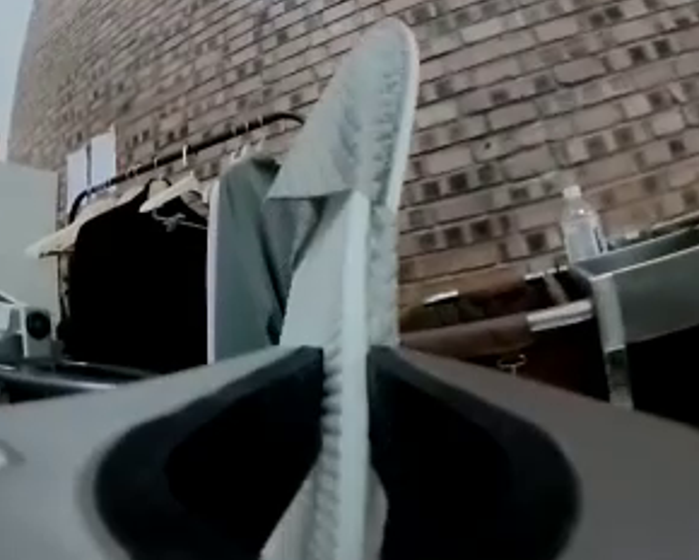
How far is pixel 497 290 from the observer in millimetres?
800

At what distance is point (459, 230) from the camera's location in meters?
0.849

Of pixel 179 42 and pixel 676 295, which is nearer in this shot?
pixel 676 295

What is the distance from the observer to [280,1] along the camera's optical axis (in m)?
0.961

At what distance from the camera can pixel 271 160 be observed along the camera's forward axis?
734 millimetres

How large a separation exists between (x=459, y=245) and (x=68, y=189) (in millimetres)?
1793

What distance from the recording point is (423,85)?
83.2 centimetres

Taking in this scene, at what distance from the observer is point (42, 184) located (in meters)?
1.472

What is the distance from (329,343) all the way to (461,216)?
31.25 inches

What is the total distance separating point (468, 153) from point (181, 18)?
1275mm

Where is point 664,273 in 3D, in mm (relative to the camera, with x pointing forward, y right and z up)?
(321, 326, -14)

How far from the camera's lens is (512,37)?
72.9cm

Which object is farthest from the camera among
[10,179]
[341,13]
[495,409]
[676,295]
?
[10,179]

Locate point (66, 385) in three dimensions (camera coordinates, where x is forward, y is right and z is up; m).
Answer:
(0.158, -0.135, -0.059)

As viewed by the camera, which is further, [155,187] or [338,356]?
[155,187]

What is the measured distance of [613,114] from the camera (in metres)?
0.676

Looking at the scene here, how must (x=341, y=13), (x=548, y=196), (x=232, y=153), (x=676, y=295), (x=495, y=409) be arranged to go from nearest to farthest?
(x=495, y=409)
(x=676, y=295)
(x=548, y=196)
(x=341, y=13)
(x=232, y=153)

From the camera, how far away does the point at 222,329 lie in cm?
55.1

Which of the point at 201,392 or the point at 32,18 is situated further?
the point at 32,18

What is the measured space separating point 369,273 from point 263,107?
107.7cm

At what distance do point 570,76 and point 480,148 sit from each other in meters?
0.287

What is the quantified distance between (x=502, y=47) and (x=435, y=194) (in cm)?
41.8

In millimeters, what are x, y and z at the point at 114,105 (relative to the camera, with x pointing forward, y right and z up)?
(1331, -1070, 722)
